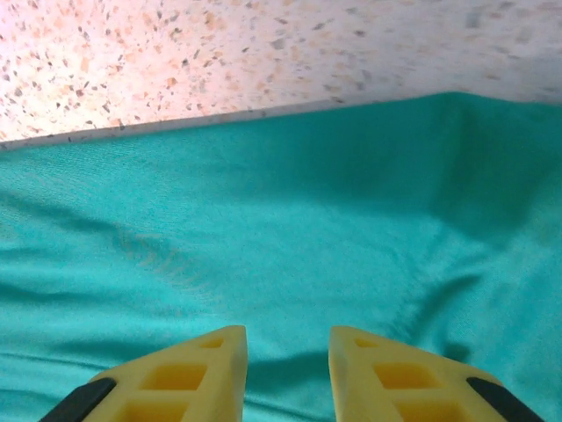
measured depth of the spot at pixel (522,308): 127 mm
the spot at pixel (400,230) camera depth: 127 mm
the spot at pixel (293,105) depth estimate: 123 mm
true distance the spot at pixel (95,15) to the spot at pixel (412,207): 137 mm
